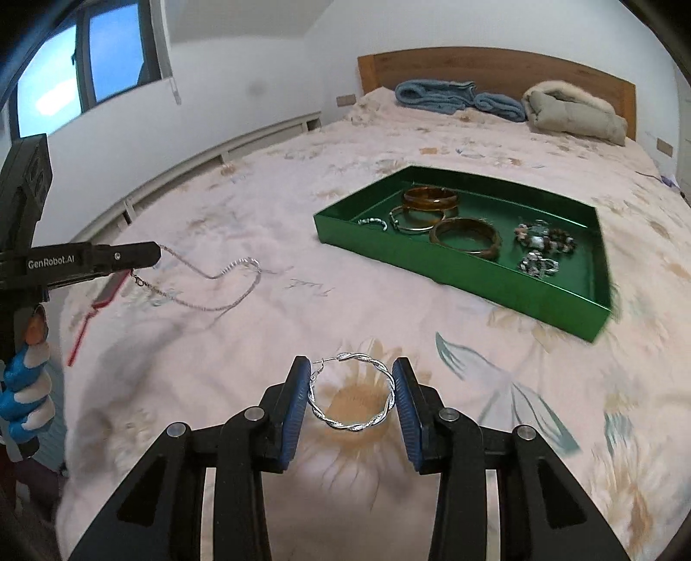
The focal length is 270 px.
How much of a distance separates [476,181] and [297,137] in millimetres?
948

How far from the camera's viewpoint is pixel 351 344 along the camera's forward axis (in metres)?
0.185

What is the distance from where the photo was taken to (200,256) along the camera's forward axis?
34.8 cm

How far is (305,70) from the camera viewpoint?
1.491 m

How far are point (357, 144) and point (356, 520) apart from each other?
0.894 m

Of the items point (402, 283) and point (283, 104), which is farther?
point (283, 104)

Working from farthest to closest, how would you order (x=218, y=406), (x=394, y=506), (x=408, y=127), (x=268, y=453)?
(x=408, y=127) → (x=218, y=406) → (x=394, y=506) → (x=268, y=453)

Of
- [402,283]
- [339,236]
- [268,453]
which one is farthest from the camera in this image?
[339,236]

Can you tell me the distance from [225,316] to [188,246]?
0.810 feet

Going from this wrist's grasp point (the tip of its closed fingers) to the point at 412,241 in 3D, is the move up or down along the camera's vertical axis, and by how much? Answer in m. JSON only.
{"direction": "up", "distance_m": 0.080}

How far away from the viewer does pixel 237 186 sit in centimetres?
61.4

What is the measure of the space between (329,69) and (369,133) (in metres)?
1.232

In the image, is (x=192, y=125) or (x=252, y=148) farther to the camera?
(x=252, y=148)

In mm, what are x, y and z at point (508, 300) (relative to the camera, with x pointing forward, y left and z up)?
(179, -120, -5)

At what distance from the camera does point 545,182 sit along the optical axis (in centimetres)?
36.2

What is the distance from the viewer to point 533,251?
22.7cm

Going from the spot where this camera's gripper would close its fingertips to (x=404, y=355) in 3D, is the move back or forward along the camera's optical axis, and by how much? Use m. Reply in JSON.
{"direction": "forward", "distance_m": 0.041}

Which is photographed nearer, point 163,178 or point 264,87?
point 163,178

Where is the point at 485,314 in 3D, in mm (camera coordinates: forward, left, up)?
(181, -99, -15)

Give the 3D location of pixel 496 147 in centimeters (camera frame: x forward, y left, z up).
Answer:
(57.0, -39.7, 40.1)

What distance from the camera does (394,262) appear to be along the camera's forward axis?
0.795 ft

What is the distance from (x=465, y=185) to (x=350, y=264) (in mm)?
237

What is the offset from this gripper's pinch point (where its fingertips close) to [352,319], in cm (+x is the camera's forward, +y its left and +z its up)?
(7.4, 0.1, 1.7)

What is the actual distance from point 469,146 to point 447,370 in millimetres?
673

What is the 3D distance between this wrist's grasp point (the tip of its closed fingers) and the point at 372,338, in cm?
5.9

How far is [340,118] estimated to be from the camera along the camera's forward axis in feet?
5.798

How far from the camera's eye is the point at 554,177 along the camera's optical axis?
38.3cm
